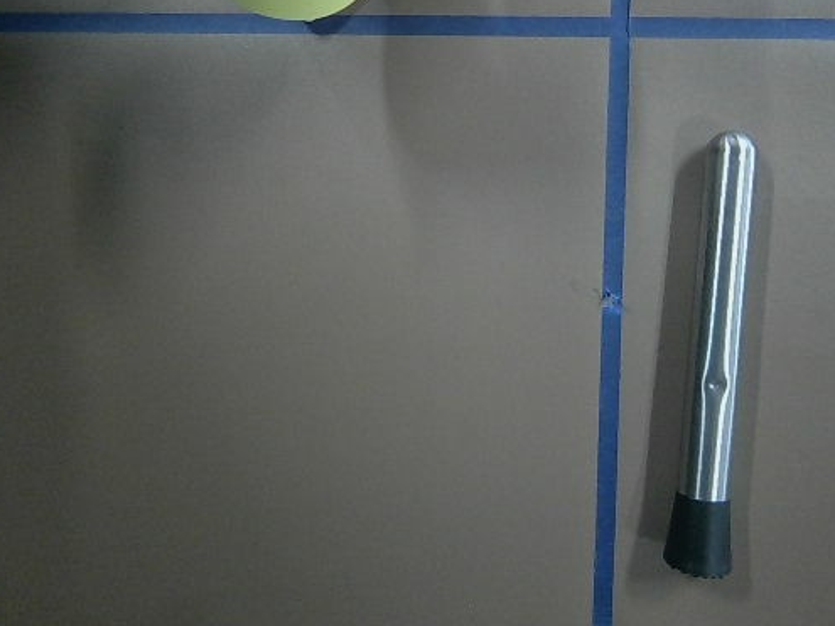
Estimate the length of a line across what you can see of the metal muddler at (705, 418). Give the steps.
Actual size ~ 20.6 cm
Edges: (696, 574), (723, 134)
Size in pixels = sqrt((723 - 696)**2 + (574 - 134)**2) = 441 px
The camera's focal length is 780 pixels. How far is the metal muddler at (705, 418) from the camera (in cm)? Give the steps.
Depth = focal length * actual size / size in pixels = 780 * 20.6 / 441 = 36.4 cm
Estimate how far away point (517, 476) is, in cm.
39.4
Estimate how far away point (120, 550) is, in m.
0.407
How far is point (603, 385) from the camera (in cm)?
38.9
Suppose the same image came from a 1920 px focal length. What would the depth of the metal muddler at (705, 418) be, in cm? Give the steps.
Depth = focal length * actual size / size in pixels = 1920 * 20.6 / 441 = 89.7 cm
